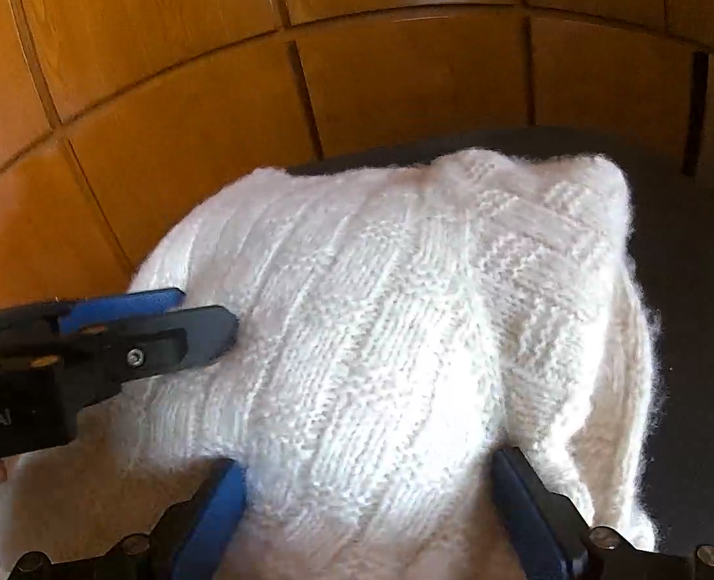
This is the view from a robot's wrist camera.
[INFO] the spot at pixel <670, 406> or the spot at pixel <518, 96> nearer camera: the spot at pixel <670, 406>
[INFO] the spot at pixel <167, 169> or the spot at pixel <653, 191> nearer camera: the spot at pixel <653, 191>
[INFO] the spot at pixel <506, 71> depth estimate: 60 cm
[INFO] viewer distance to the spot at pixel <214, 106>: 58 cm
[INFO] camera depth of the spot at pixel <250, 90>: 58 cm
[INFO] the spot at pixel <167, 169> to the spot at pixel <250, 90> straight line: 20 cm
